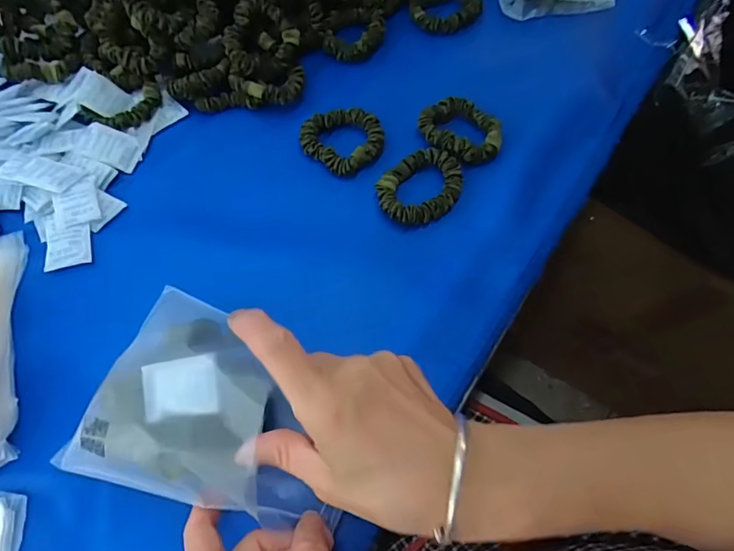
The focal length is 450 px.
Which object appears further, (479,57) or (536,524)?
(479,57)

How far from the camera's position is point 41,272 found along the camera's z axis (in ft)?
1.09

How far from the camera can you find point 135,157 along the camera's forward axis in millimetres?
392

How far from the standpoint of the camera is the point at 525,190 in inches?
14.51

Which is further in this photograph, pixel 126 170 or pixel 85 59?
pixel 85 59

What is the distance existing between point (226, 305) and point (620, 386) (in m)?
0.81

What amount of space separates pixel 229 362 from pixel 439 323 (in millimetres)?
146

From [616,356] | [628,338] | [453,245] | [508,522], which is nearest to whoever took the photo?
[508,522]

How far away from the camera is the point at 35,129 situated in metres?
0.39

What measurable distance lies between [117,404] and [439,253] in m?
0.23

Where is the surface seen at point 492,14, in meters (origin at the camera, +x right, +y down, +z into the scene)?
(0.127, -0.264, 0.460)

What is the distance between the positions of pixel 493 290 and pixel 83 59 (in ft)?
1.40

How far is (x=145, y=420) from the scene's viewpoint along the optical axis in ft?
0.83

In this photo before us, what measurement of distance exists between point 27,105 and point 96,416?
1.022ft

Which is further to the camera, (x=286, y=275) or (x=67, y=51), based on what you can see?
(x=67, y=51)

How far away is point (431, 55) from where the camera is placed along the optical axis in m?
0.44

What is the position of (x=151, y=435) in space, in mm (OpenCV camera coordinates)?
(-117, 87, 247)

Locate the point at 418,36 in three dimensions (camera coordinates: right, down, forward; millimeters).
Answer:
(52, -239, 454)

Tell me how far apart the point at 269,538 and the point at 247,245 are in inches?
8.21

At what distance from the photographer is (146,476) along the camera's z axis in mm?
250

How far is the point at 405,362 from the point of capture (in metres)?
0.23

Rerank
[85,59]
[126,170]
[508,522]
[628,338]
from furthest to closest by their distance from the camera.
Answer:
[628,338], [85,59], [126,170], [508,522]

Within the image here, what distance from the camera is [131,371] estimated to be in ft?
0.89
